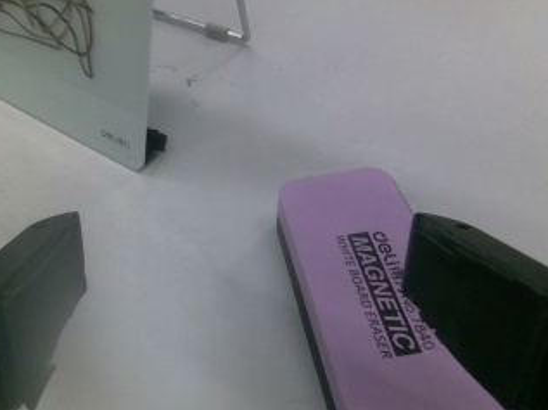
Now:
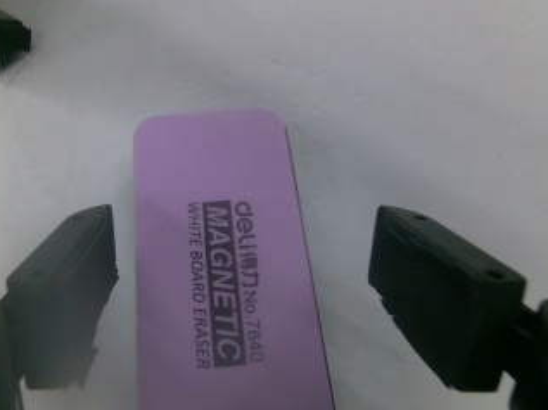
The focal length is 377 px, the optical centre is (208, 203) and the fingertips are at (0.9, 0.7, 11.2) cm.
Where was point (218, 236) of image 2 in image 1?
[366, 257]
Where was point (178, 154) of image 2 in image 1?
[318, 203]
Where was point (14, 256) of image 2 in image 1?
[179, 304]
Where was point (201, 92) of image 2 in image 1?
[303, 168]
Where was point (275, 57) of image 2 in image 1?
[354, 139]
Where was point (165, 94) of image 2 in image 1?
[276, 172]
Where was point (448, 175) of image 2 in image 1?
[525, 210]
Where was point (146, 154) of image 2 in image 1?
[293, 205]
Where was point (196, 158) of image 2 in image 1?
[332, 204]
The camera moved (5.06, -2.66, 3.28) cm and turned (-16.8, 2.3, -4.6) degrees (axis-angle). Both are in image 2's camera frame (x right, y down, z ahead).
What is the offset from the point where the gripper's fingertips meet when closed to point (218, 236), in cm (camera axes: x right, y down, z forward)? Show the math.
In image 1: (366, 257)
Lens distortion: small
Without the rotation = (366, 257) rotated by (16.8, -2.3, 4.6) degrees = (348, 158)
Disparity in x = 348 - 218 = 130 px
Pixels from centre = 348 - 208 = 140 px
Depth = (focal length · move right - pixels from centre · move ahead) / disparity = (377 · 5.06 - 140 · 3.28) / 130 = (1907.62 - 459.2) / 130 = 1448.42 / 130 = 11.1 cm
Right of the camera = (x - centre x) · depth / focal length = (218 - 208) · 11.1 / 377 = 0.3 cm
Down from the camera = (y - centre y) · depth / focal length = (236 - 203) · 11.1 / 377 = 1.0 cm
Offset = (right, down, depth) - fingertips = (0.3, 1.0, 11.1) - (0.9, 0.7, 11.2) = (-0.6, 0.3, -0.1) cm
Between the fingers? yes
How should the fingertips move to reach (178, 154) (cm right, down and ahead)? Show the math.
In image 1: (318, 203)
Lens distortion: small
Without the rotation = (318, 203) rotated by (16.8, -2.3, 4.6) degrees = (310, 99)
Disparity in x = 310 - 178 = 132 px
Pixels from centre = 310 - 208 = 102 px
Depth = (focal length · move right - pixels from centre · move ahead) / disparity = (377 · 5.06 - 102 · 3.28) / 132 = (1907.62 - 334.56) / 132 = 1573.06 / 132 = 11.9 cm
Right of the camera = (x - centre x) · depth / focal length = (178 - 208) · 11.9 / 377 = -0.9 cm
Down from the camera = (y - centre y) · depth / focal length = (154 - 203) · 11.9 / 377 = -1.5 cm
Offset = (right, down, depth) - fingertips = (-0.9, -1.5, 11.9) - (0.9, 0.7, 11.2) = (-1.8, -2.2, 0.7) cm
Between the fingers? no
